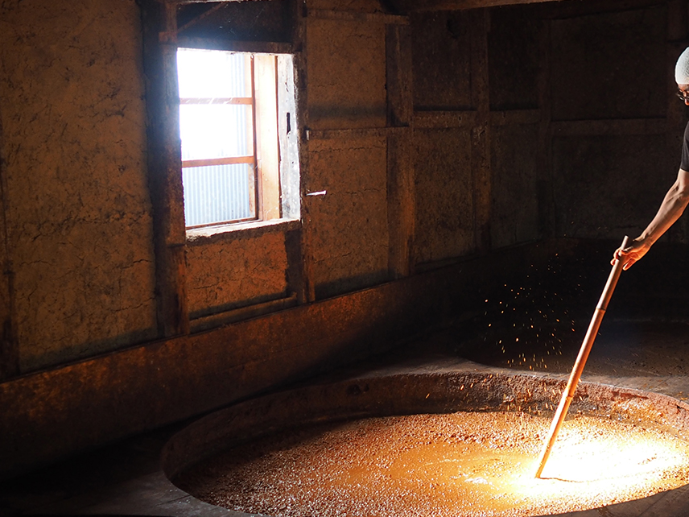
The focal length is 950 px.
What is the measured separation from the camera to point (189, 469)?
4.96 meters

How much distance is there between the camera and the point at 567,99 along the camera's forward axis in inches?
348

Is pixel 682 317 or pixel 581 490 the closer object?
pixel 581 490

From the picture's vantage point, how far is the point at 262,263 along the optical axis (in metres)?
6.00

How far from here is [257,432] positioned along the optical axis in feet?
18.2

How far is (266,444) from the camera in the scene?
5302mm

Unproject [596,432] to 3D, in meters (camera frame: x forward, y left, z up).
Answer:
(5.20, -1.40, -0.97)

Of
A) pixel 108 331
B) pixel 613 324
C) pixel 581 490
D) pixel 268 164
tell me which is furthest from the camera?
pixel 613 324

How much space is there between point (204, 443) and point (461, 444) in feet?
4.63

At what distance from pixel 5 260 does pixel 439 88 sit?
13.0 feet

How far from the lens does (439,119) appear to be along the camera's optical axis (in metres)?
7.35

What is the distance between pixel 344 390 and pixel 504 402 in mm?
993

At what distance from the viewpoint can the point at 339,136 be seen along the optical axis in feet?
21.1

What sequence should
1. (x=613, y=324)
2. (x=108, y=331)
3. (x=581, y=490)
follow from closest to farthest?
(x=581, y=490) < (x=108, y=331) < (x=613, y=324)

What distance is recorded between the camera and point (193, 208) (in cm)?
567

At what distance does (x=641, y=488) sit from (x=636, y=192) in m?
5.05

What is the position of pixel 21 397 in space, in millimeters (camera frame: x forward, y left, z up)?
(4539, 1511, -651)

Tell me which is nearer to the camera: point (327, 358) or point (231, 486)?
point (231, 486)

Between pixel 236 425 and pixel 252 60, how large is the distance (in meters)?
2.29

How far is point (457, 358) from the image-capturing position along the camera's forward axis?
6.23 meters

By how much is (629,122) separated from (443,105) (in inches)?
82.5

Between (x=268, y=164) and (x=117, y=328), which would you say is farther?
(x=268, y=164)

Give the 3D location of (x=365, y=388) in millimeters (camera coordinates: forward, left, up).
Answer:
(5885, -133, -809)
